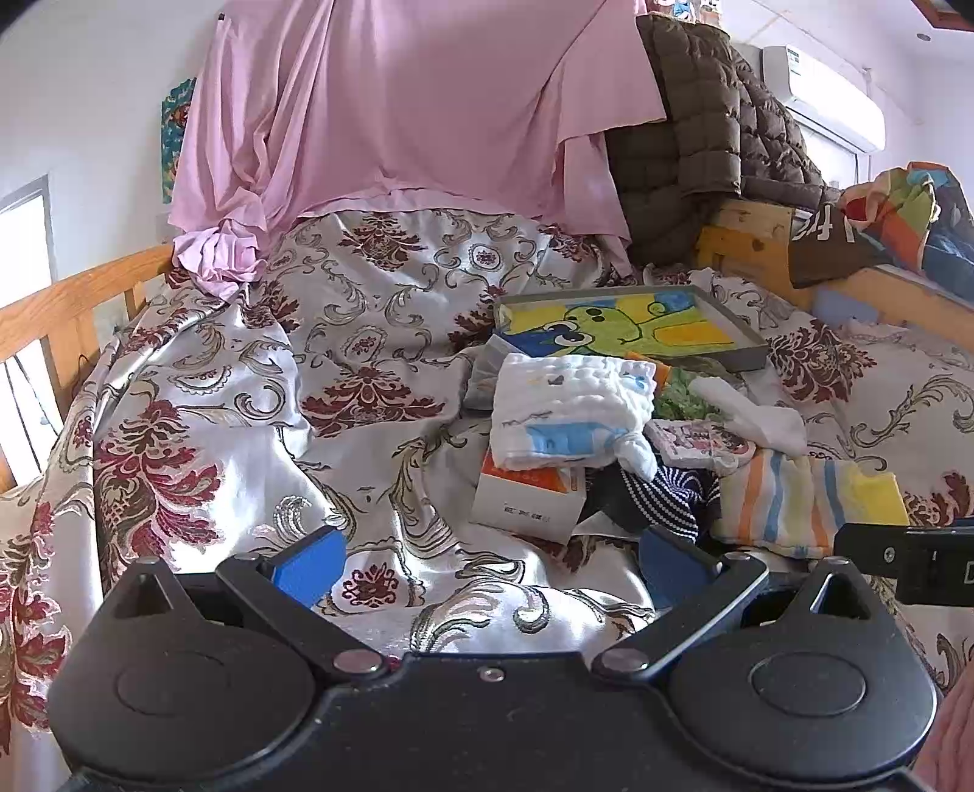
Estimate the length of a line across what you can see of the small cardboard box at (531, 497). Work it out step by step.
Physical span ≈ 7.5 cm
Endpoints: (477, 486), (582, 508)
Span in pixels = √((582 − 477)² + (508 − 486)²) = 107 px
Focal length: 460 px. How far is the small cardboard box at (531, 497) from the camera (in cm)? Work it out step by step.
Distance from the camera = focal length × physical span ÷ span in pixels = 460 × 7.5 ÷ 107 = 32.2 cm
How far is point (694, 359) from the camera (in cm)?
47.3
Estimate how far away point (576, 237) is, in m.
0.90
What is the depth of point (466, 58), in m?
0.94
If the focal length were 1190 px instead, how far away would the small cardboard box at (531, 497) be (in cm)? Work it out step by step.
Distance from the camera = focal length × physical span ÷ span in pixels = 1190 × 7.5 ÷ 107 = 83.4 cm
